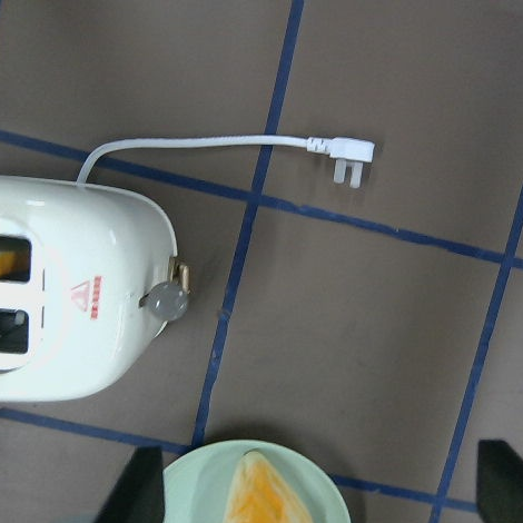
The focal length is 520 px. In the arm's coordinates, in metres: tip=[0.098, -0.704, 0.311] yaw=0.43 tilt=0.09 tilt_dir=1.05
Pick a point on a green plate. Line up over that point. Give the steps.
Green plate: at (198, 481)
Spot straight below the gripper: (270, 316)
Offset right in the image ≈ -0.068 m
Offset up in the image ≈ -0.147 m
Image right, in the arm's axes = (cos(yaw), sin(yaw)) = (cos(0.43), sin(0.43)) = (0.909, 0.417)
Image up, in the arm's axes = (-sin(yaw), cos(yaw)) = (-0.417, 0.909)
Move = offset right × image right + offset up × image up = -0.068 × (0.909, 0.417) + (-0.147) × (-0.417, 0.909) = (-0.001, -0.162) m
Target = tip + move = (0.098, -0.704) + (-0.001, -0.162) = (0.097, -0.866) m
Length of the move = √((-0.001)² + (-0.162)²) = 0.162 m
Lined up before moving (within 0.02 m)? 0.162 ≥ 0.02, so no
